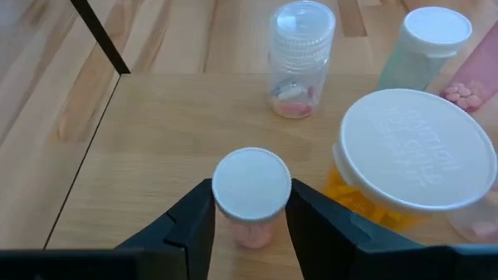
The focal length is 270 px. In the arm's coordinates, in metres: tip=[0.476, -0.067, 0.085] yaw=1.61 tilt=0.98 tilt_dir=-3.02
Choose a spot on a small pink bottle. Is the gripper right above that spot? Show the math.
Small pink bottle: pixel (252, 197)
Where the gripper would land: (257, 195)
Error right in the image: about -0.001 m
Error up in the image: about -0.009 m
Image right, in the arm's axes = (cos(yaw), sin(yaw)) = (cos(1.61), sin(1.61)) = (-0.039, 0.999)
Image up, in the arm's axes = (-sin(yaw), cos(yaw)) = (-0.999, -0.039)
Move = error right * image right + error up * image up = -0.001 * (-0.039, 0.999) + (-0.009) * (-0.999, -0.039) = (0.009, -0.001) m
New position = tip + move = (0.476, -0.067) + (0.009, -0.001) = (0.485, -0.068) m
Length of the move = sqrt(0.009^2 + (-0.001)^2) = 0.009 m
Lined up (within 0.02 m)? 0.009 < 0.02, so yes
